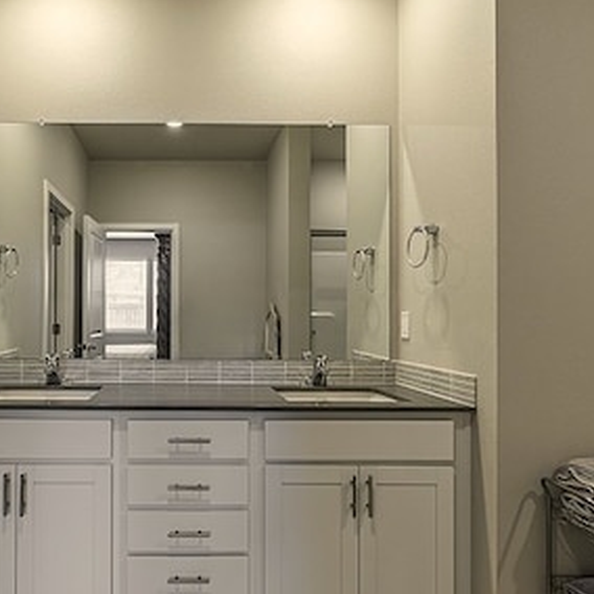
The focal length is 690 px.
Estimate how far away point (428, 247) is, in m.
2.594
